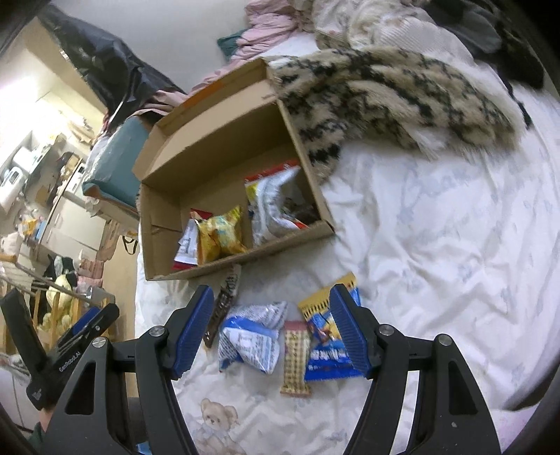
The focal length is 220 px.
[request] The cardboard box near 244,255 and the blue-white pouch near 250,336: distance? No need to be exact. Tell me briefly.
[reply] Close to 9 centimeters.
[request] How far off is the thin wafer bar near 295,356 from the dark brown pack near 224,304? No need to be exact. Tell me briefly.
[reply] About 13 centimeters, straight-line.
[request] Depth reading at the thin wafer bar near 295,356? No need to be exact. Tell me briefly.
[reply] I'd say 22 centimeters.
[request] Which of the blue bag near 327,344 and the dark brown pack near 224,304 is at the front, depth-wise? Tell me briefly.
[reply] The blue bag is closer.
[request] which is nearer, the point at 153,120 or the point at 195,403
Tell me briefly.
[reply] That would be the point at 195,403.
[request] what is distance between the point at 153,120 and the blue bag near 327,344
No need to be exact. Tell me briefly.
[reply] Estimated: 105 centimeters.
